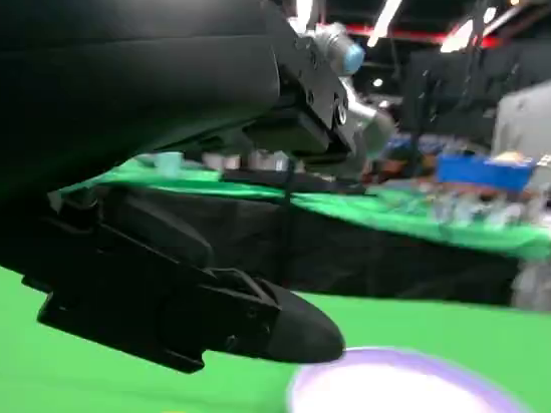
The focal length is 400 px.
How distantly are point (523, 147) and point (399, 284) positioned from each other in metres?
0.85

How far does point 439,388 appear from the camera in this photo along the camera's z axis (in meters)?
0.37

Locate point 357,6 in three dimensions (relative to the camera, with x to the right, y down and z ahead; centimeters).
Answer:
(95.2, -232.5, 457.3)

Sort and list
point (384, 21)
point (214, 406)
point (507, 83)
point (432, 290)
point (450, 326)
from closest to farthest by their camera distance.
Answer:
point (214, 406) < point (450, 326) < point (432, 290) < point (507, 83) < point (384, 21)

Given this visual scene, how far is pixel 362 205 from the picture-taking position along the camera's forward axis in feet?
3.53

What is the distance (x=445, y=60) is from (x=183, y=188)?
2.10m

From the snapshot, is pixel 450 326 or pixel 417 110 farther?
pixel 417 110

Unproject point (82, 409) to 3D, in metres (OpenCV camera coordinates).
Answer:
(-0.153, 0.162, 0.311)

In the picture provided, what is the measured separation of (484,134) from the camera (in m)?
2.33

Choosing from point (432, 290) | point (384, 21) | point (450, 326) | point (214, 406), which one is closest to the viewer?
point (214, 406)

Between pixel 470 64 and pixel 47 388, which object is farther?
pixel 470 64

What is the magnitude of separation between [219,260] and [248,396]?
0.66 meters

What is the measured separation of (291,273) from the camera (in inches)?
39.41

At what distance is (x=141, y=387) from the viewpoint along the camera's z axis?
1.135 ft

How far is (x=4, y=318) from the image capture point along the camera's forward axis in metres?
0.45

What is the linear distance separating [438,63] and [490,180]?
1.68 meters

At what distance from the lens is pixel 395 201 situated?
123.6cm

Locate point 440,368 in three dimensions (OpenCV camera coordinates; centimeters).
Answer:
(16.2, 16.1, 38.0)

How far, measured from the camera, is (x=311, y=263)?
1.00 metres

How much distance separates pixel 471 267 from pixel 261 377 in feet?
2.57

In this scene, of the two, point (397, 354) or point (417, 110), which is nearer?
point (397, 354)

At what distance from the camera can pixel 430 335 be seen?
0.51 m
